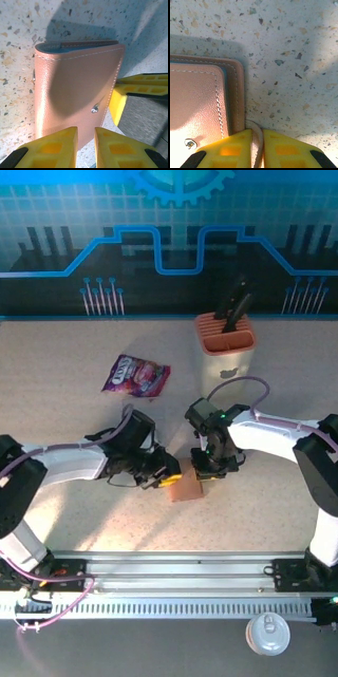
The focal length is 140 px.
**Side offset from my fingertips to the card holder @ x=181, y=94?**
43 mm left

